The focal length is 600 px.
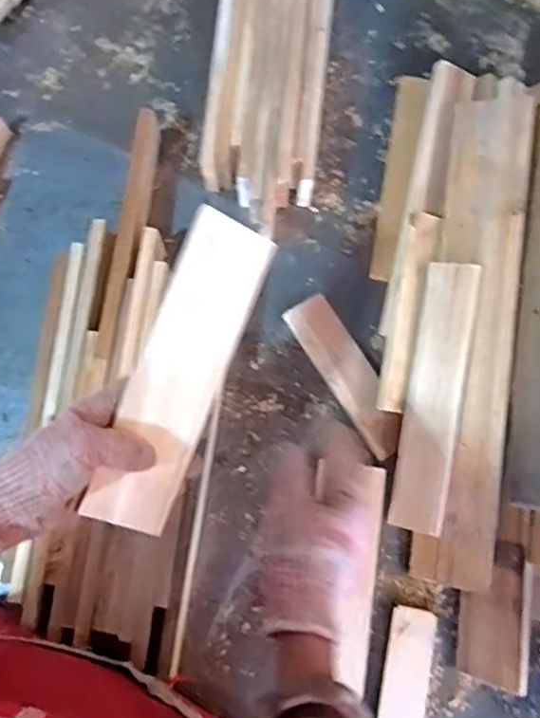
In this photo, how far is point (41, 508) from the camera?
416mm

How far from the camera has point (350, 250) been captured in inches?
27.75

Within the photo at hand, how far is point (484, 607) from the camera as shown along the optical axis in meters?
0.61

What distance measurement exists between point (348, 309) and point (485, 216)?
0.579ft

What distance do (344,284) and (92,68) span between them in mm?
412

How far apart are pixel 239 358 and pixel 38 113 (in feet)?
1.27

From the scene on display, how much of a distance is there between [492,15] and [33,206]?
0.62 meters

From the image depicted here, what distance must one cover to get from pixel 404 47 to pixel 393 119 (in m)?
0.10

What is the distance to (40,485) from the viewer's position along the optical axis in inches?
16.01

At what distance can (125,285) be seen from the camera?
0.65 meters

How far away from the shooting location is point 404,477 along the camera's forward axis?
2.099ft

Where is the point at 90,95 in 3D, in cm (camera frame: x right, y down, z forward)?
(-22.0, -32.3, 74.0)

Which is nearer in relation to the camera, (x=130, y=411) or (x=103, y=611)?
(x=130, y=411)

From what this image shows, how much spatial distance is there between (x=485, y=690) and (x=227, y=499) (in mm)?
331

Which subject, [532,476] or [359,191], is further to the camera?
[359,191]

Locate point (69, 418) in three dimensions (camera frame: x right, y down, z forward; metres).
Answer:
(-0.144, 0.043, 0.431)

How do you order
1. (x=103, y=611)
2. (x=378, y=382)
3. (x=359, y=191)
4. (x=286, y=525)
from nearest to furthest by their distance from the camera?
(x=286, y=525)
(x=103, y=611)
(x=378, y=382)
(x=359, y=191)

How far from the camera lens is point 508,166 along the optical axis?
0.63 meters

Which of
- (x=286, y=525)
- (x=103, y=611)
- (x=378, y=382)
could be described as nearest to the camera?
(x=286, y=525)

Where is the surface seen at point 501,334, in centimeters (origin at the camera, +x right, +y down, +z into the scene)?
(23.8, -2.5, 61.9)

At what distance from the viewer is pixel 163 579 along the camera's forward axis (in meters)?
0.58

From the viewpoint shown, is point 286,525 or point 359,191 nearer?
point 286,525

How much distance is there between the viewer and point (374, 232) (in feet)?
2.34
